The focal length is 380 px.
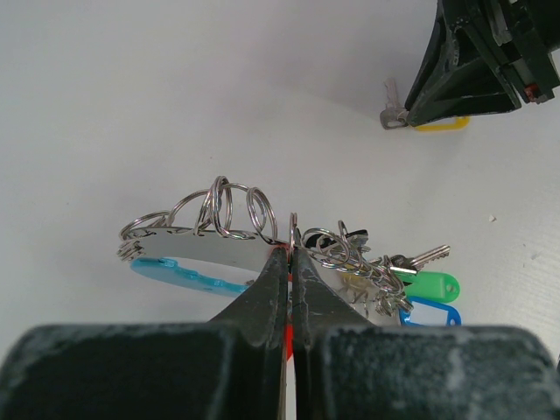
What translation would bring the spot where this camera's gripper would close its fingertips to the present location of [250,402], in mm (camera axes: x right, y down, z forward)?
(-8, 6, -102)

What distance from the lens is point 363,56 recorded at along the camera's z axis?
34.7 centimetres

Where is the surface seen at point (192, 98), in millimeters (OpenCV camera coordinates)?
(-84, -107, 367)

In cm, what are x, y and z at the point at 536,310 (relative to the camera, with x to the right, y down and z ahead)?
(18.1, 7.1, 25.6)

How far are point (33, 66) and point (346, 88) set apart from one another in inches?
13.25

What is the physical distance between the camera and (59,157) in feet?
1.22

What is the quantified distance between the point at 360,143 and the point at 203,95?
158 millimetres

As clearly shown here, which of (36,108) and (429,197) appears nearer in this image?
(429,197)

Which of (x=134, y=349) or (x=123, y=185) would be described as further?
(x=123, y=185)

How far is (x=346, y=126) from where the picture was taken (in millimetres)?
328

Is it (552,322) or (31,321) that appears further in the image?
(31,321)

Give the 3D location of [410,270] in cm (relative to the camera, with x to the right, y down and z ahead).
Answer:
(9.6, 4.4, 27.1)

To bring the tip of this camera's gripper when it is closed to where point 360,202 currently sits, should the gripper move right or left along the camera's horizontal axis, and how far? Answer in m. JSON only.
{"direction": "right", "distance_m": 0.061}

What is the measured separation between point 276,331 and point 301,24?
36.4cm

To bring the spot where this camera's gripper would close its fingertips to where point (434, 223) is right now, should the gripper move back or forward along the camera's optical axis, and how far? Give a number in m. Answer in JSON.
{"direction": "forward", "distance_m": 0.138}

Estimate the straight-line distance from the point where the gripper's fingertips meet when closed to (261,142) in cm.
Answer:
20.5

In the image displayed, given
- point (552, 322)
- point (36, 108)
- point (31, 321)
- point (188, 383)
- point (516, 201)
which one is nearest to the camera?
point (188, 383)

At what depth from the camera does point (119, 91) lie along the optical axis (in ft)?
1.26

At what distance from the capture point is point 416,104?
28.0cm

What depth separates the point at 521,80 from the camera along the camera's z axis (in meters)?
0.22

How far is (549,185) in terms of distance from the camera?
11.07 inches

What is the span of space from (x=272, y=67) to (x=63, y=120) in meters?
0.22

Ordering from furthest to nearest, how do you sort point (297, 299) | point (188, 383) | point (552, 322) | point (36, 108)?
1. point (36, 108)
2. point (552, 322)
3. point (297, 299)
4. point (188, 383)

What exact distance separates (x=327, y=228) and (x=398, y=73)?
6.19 inches

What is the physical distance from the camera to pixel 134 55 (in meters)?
0.40

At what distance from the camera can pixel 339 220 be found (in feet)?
0.99

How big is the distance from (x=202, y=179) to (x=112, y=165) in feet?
0.30
